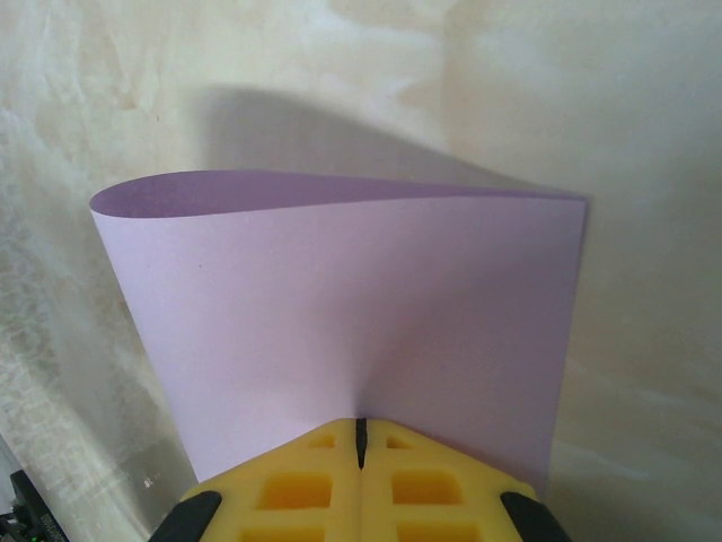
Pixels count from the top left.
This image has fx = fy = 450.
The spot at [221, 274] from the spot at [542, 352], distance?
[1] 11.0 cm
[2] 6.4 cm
2
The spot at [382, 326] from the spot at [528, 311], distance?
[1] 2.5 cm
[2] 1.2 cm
1
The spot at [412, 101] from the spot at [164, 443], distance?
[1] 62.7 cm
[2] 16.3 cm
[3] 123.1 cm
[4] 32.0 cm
2
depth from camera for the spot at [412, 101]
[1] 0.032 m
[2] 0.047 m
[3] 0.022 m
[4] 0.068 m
4
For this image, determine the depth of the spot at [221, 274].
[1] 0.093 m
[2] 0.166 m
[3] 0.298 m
1
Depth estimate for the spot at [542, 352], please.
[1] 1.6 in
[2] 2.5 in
2
